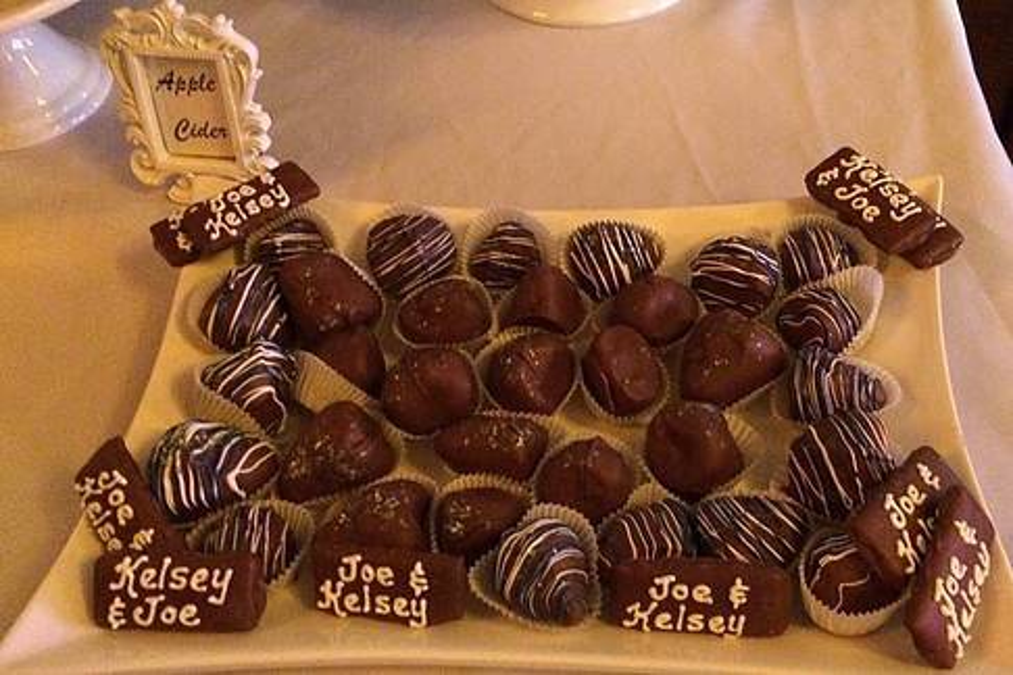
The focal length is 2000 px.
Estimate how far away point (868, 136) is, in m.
0.931
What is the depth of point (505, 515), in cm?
74.2
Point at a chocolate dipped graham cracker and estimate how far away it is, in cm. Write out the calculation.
Pixel: (701, 596)
Edge pixels: (609, 592), (791, 601)
Size in pixels = sqrt((791 - 609)^2 + (601 - 592)^2) = 182 px
Physical size ≈ 6.4 cm
Distance from the camera = focal length * physical size / size in pixels = 2000 * 6.4 / 182 = 70.3 cm
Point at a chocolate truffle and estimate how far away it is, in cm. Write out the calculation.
Pixel: (207, 467)
Edge pixels: (149, 480), (276, 455)
Size in pixels = sqrt((276 - 149)^2 + (480 - 455)^2) = 129 px
Physical size ≈ 4.9 cm
Distance from the camera = focal length * physical size / size in pixels = 2000 * 4.9 / 129 = 76.0 cm
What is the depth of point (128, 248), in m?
0.891
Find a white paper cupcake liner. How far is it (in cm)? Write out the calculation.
Pixel: (863, 365)
Edge pixels: (770, 403), (899, 382)
Size in pixels = sqrt((899 - 770)^2 + (403 - 382)^2) = 131 px
Physical size ≈ 5.2 cm
Distance from the camera = focal length * physical size / size in pixels = 2000 * 5.2 / 131 = 79.4 cm
